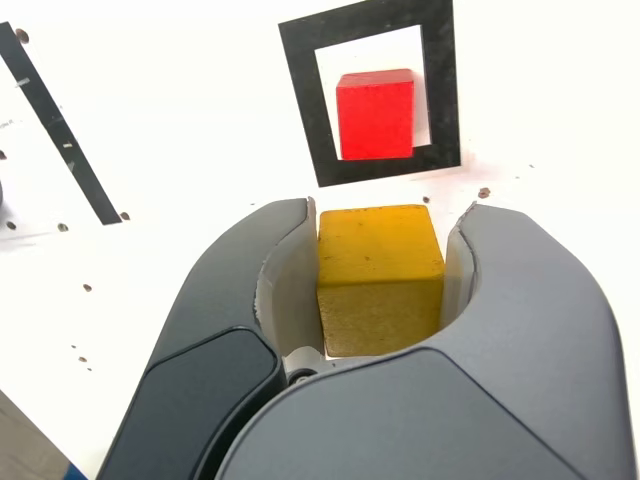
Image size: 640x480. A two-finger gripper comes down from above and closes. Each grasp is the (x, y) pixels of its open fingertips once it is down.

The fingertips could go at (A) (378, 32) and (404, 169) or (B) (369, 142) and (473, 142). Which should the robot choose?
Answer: A

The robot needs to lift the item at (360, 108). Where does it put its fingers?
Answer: [[325, 112], [430, 105]]

